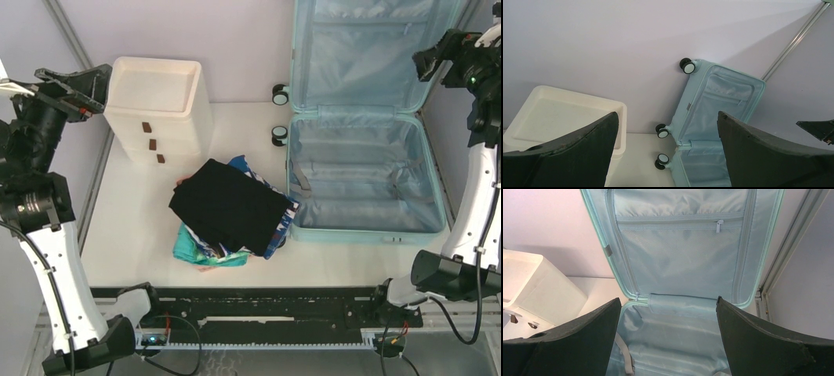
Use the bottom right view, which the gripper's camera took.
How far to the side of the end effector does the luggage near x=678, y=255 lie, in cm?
It's 3 cm to the right.

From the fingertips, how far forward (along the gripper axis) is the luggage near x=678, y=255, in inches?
It's 10 in.

